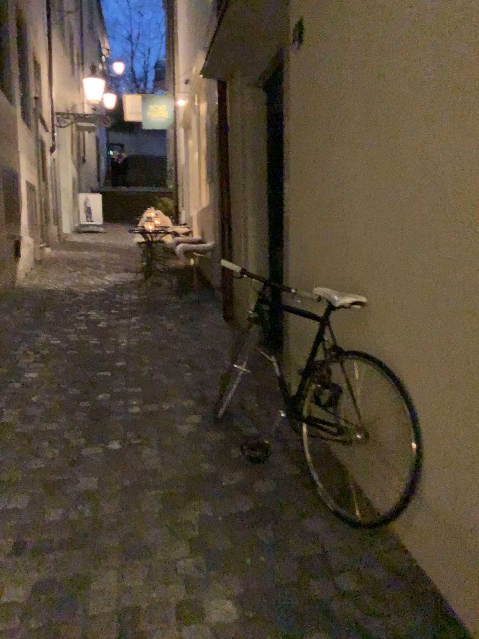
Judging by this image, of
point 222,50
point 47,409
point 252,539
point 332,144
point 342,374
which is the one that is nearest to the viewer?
point 252,539

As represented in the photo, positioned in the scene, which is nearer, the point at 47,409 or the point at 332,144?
the point at 332,144

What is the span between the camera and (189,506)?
2.17 m

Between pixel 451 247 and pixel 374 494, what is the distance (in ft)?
3.61

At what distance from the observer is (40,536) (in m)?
1.96

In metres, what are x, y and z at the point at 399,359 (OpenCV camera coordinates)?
(0.59, 0.17, 1.91)

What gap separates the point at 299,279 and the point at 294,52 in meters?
1.31

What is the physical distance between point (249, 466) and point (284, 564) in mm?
660

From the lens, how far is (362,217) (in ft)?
7.19

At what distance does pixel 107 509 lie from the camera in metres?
2.15

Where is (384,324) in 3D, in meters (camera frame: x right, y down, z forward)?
(0.56, 0.05, 2.03)

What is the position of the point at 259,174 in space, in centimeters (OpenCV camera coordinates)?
(18, -116, 441)

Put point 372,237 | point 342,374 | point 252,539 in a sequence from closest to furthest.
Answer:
point 252,539
point 372,237
point 342,374

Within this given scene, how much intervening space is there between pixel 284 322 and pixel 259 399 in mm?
595

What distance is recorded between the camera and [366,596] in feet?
5.49

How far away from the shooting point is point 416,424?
1807 mm

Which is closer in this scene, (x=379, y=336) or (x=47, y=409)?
(x=379, y=336)

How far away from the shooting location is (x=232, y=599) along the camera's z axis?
168 cm

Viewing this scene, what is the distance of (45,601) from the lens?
1.66 m

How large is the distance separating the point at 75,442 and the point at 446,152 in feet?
7.19

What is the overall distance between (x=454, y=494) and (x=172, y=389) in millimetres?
2147

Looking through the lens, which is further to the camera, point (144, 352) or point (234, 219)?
point (234, 219)

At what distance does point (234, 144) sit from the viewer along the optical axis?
441 cm
